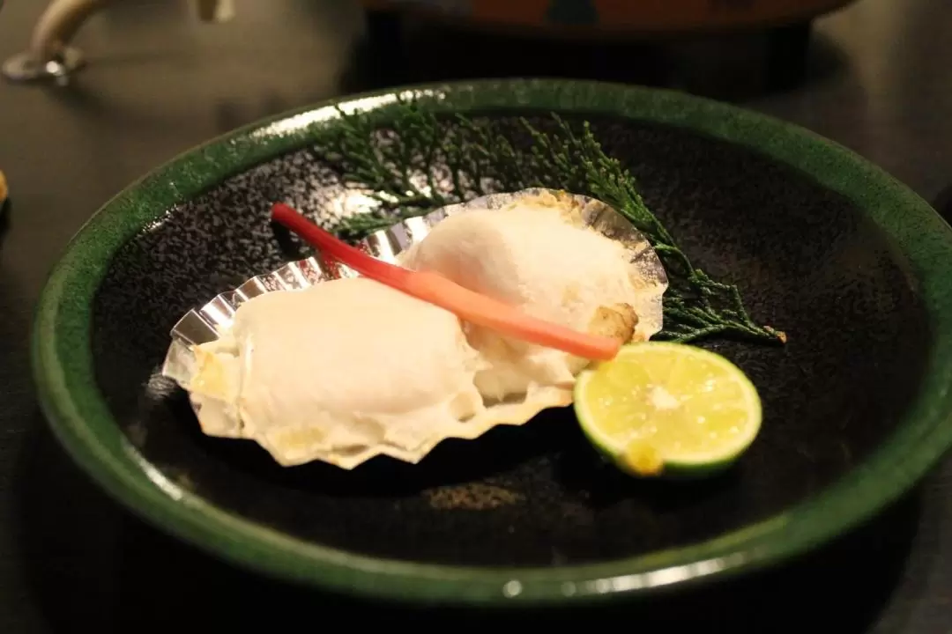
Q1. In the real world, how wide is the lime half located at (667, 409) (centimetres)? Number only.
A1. 4

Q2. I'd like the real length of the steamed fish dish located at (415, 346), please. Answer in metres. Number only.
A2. 0.11

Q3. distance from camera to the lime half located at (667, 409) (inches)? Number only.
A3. 11

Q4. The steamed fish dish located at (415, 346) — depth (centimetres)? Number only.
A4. 30

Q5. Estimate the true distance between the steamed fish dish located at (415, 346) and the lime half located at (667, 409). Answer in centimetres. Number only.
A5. 6

